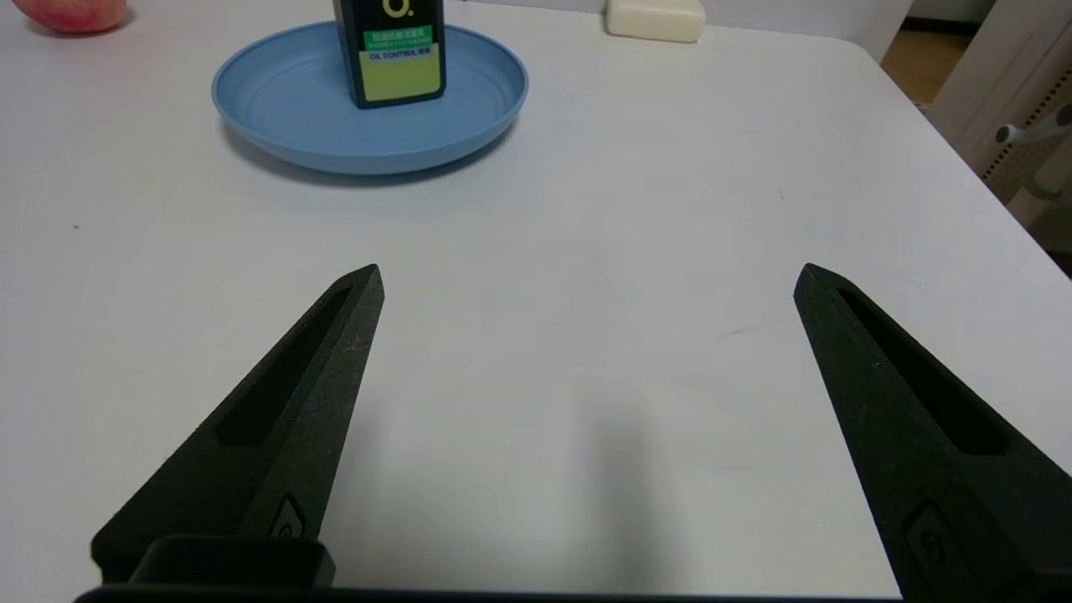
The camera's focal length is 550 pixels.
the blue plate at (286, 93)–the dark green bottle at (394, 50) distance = 9.0 cm
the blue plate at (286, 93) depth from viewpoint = 37.7 cm
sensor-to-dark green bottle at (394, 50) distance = 34.8 cm
